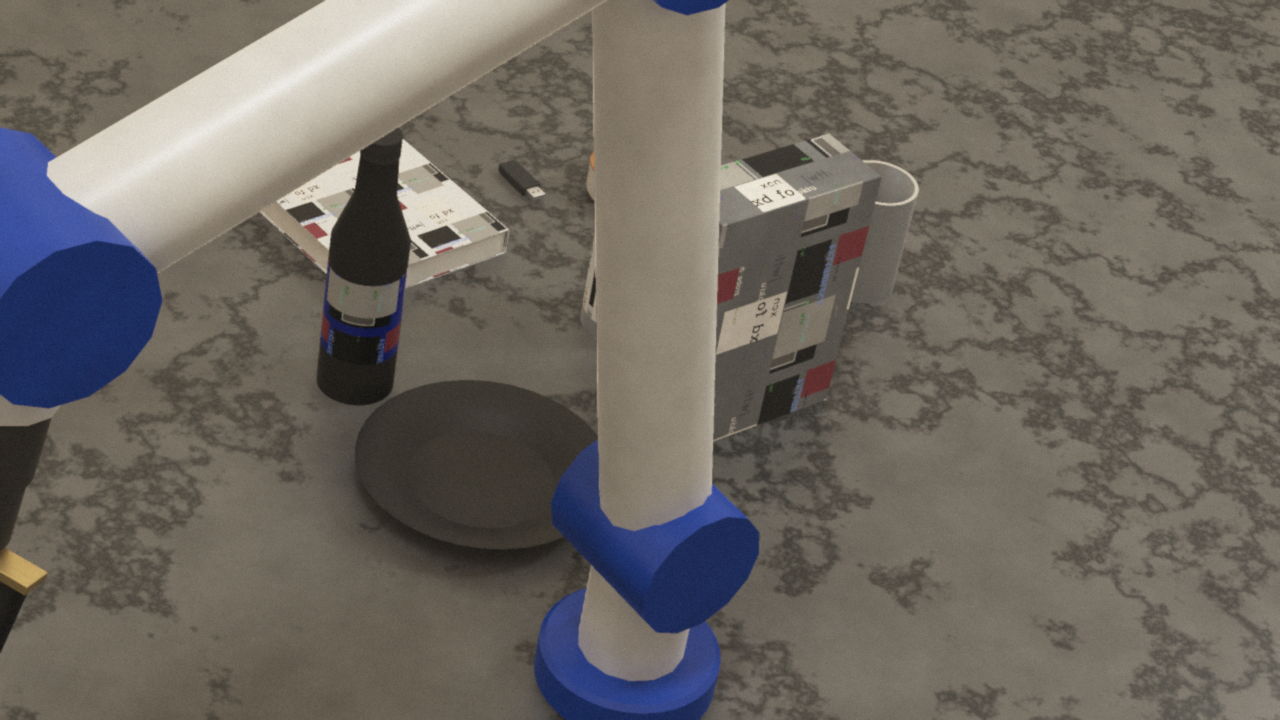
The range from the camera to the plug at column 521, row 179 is 2.34 metres.
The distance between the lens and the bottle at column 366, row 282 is 2.01 metres.
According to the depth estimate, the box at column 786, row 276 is 2.04 metres from the camera.
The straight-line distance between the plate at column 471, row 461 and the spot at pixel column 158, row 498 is 0.24 metres.
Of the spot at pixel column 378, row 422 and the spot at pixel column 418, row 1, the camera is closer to the spot at pixel column 418, row 1.
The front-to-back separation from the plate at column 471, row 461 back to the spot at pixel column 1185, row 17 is 0.73 metres.
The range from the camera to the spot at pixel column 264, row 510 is 1.97 metres.
